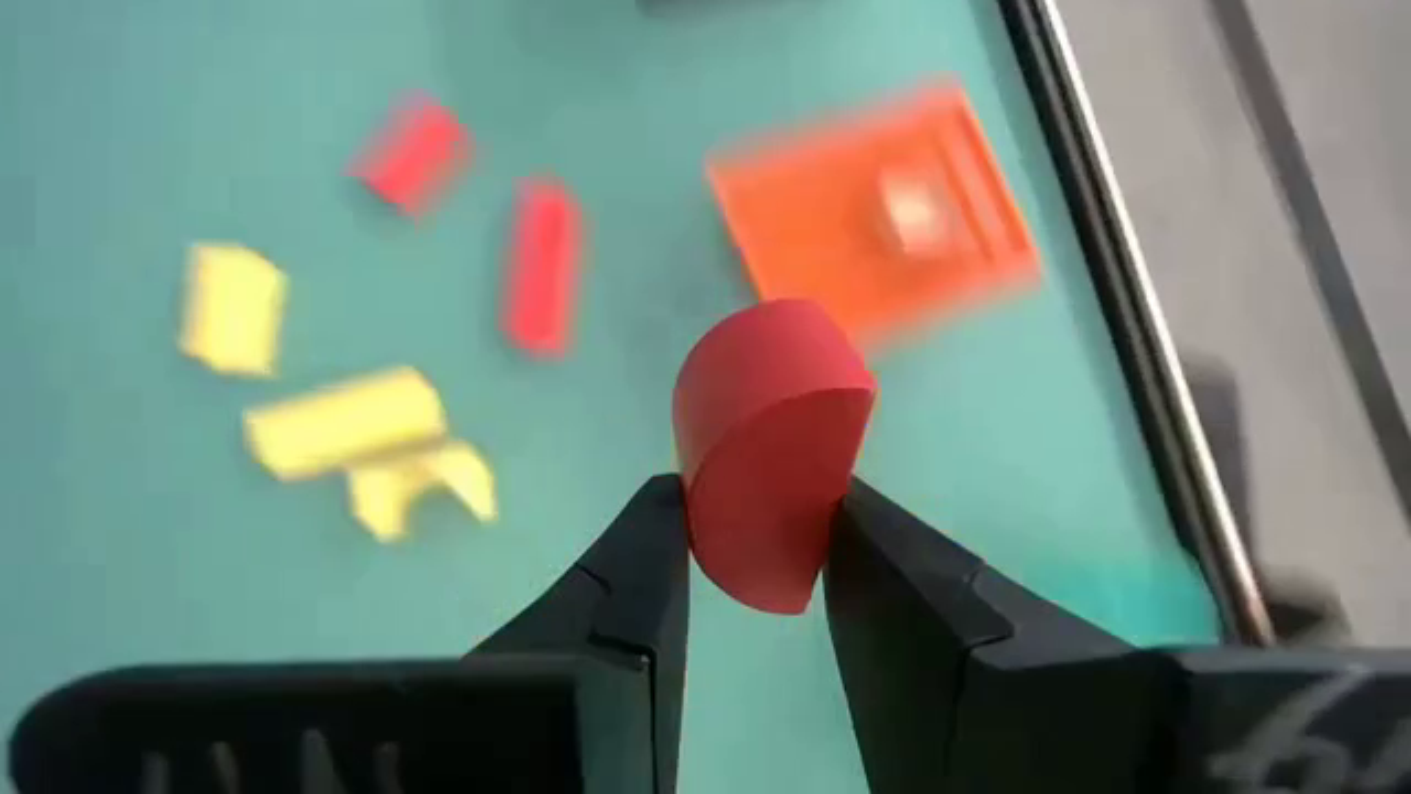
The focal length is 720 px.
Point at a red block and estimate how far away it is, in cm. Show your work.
Location: (766, 484)
Edge pixels: (716, 582), (805, 300)
Apparent size = sqrt((805 - 716)**2 + (582 - 300)**2) = 296 px
True size ~ 4.0 cm
Depth = focal length * true size / apparent size = 720 * 4.0 / 296 = 9.7 cm
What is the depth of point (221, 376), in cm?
38.9
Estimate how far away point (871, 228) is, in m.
0.433
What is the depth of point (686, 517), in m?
0.091
